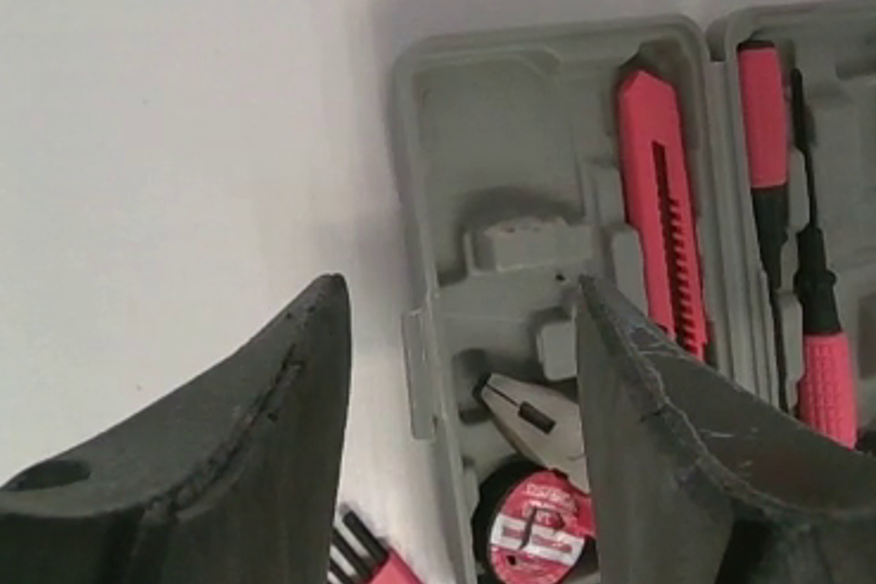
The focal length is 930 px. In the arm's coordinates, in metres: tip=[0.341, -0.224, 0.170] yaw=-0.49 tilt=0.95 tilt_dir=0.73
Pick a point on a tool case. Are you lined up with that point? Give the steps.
Tool case: at (506, 143)
Where the gripper would land if lowered vertically: (248, 243)
Offset right in the image ≈ 0.088 m
Offset up in the image ≈ 0.032 m
Image right, in the arm's axes = (cos(yaw), sin(yaw)) = (cos(-0.49), sin(-0.49)) = (0.882, -0.471)
Image up, in the arm's axes = (-sin(yaw), cos(yaw)) = (0.471, 0.882)
Move = offset right × image right + offset up × image up = 0.088 × (0.882, -0.471) + 0.032 × (0.471, 0.882) = (0.093, -0.013) m
Target = tip + move = (0.341, -0.224) + (0.093, -0.013) = (0.434, -0.237) m
Distance to move = √(0.093² + (-0.013)²) = 0.094 m
Lined up (within 0.02 m)? 0.094 ≥ 0.02, so no
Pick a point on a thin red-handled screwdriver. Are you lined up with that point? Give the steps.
Thin red-handled screwdriver: at (829, 400)
Where the gripper would land if lowered vertically: (248, 243)
Offset right in the image ≈ 0.226 m
Offset up in the image ≈ -0.070 m
Image right, in the arm's axes = (cos(yaw), sin(yaw)) = (cos(-0.49), sin(-0.49)) = (0.882, -0.471)
Image up, in the arm's axes = (-sin(yaw), cos(yaw)) = (0.471, 0.882)
Move = offset right × image right + offset up × image up = 0.226 × (0.882, -0.471) + (-0.070) × (0.471, 0.882) = (0.166, -0.168) m
Target = tip + move = (0.341, -0.224) + (0.166, -0.168) = (0.507, -0.392) m
Distance to move = √(0.166² + (-0.168)²) = 0.236 m
Lined up (within 0.02 m)? 0.236 ≥ 0.02, so no
